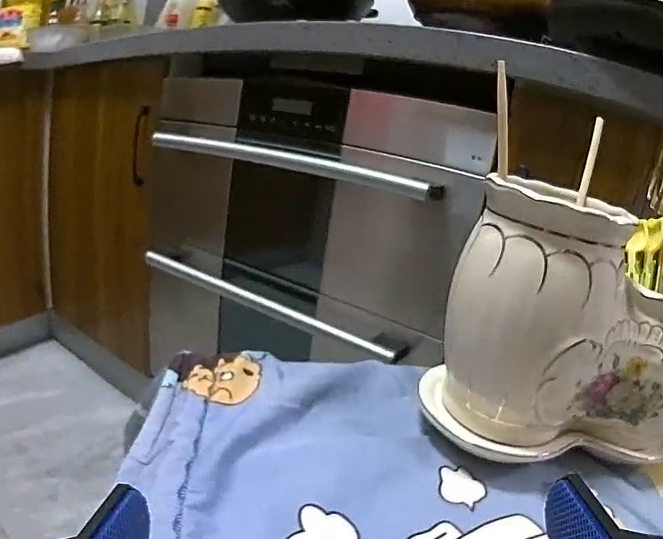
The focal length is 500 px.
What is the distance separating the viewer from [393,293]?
0.632m

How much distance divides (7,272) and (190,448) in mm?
1135

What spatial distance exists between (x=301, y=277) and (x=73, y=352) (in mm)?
825

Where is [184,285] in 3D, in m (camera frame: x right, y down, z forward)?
(-0.261, 0.024, 0.855)

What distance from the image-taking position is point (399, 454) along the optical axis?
0.819ft

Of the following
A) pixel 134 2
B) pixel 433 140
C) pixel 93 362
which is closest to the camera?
pixel 433 140

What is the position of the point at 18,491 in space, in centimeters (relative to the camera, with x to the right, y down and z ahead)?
(-59.0, 38.3, 72.0)

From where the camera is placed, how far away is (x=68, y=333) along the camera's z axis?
3.853ft

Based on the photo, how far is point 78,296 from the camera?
109.5 centimetres

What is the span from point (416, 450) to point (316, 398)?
6.6 cm

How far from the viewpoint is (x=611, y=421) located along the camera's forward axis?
24.5 centimetres

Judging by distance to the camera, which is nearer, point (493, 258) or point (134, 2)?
point (493, 258)

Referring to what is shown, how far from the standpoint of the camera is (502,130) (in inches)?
9.55

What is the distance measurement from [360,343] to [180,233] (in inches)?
15.73

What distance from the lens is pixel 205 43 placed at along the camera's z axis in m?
0.695

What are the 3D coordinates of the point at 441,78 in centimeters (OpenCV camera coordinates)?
(13.7, -24.8, 59.3)

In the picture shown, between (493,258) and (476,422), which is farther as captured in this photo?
(476,422)

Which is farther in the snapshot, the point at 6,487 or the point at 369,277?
the point at 6,487

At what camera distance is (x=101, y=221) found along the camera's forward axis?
97.5cm

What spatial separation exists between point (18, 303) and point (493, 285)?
1270 mm

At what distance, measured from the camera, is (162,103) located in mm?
808

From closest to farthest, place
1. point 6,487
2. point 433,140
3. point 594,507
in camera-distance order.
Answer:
point 594,507
point 433,140
point 6,487

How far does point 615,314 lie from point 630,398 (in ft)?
0.182
